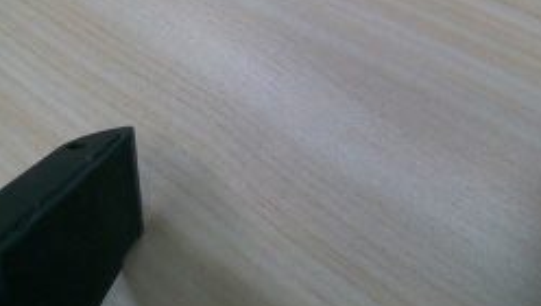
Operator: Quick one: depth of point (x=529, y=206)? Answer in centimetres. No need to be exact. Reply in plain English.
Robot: I'd say 10 centimeters.
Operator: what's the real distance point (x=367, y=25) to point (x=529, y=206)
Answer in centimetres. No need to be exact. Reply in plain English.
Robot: About 6 centimeters, straight-line.
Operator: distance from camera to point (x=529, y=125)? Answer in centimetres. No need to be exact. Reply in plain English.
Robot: It's 10 centimeters away.
